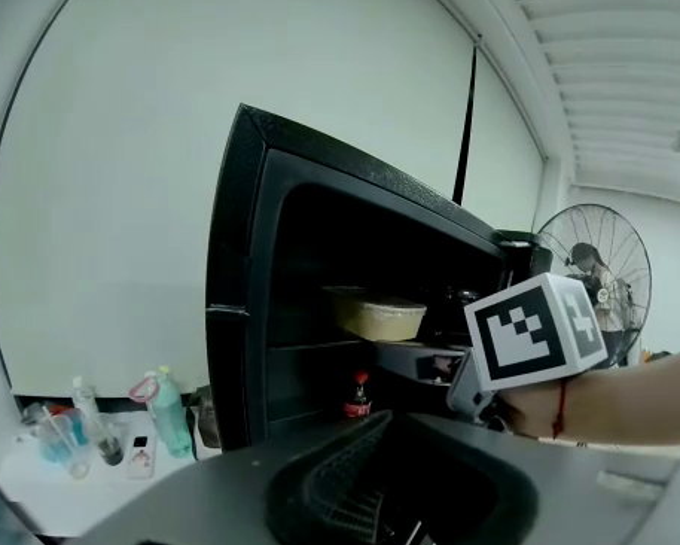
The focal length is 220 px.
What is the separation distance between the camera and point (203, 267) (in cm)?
60.2

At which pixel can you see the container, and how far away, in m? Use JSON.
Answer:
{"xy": [381, 316], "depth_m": 0.263}

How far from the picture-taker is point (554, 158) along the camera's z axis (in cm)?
178.7

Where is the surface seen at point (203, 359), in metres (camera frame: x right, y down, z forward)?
(-0.421, 0.247, 0.616)

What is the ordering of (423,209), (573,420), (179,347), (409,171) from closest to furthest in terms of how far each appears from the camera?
(573,420) → (423,209) → (179,347) → (409,171)

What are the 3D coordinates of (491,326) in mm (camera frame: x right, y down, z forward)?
(97, 34, 121)

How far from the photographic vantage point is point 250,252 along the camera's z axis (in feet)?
0.403

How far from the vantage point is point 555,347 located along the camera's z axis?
0.082m

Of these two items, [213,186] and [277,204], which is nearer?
[277,204]

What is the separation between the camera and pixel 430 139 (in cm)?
94.0

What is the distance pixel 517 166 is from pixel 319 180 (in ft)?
7.042

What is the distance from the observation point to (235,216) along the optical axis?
11.7 cm

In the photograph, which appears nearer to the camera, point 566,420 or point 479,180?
point 566,420

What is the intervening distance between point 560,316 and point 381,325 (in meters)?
0.197

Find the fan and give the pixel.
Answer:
(594, 271)

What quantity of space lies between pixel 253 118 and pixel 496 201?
1.698m

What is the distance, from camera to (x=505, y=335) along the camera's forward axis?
0.111 metres

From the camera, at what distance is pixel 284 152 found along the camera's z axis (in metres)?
0.122

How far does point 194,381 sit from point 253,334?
68.7 centimetres
